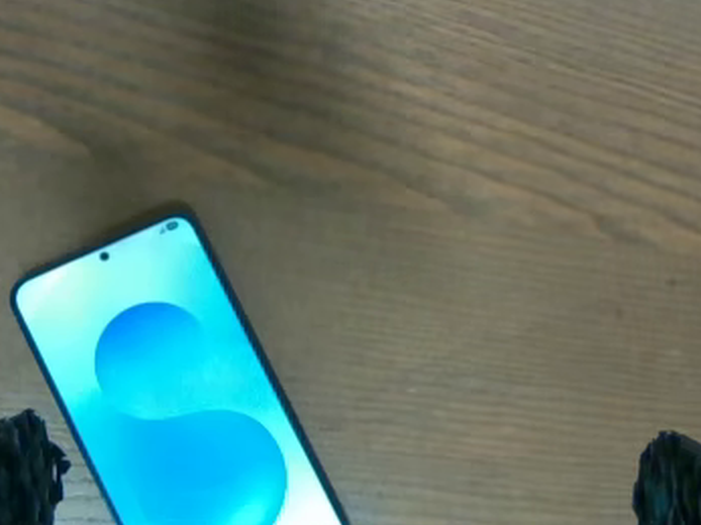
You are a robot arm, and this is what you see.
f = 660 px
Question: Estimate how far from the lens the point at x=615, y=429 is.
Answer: Around 317 millimeters

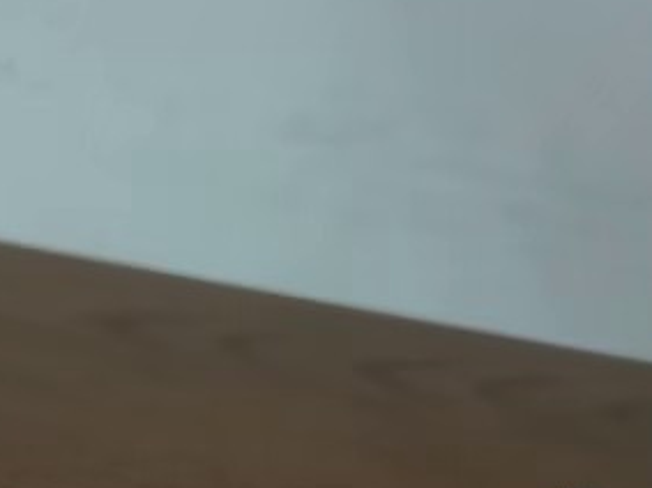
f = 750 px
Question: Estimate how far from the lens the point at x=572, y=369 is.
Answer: Around 673 millimeters

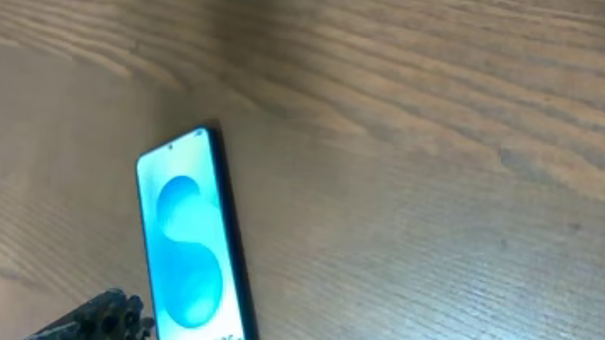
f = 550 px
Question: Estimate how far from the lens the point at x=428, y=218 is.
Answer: Around 302 millimeters

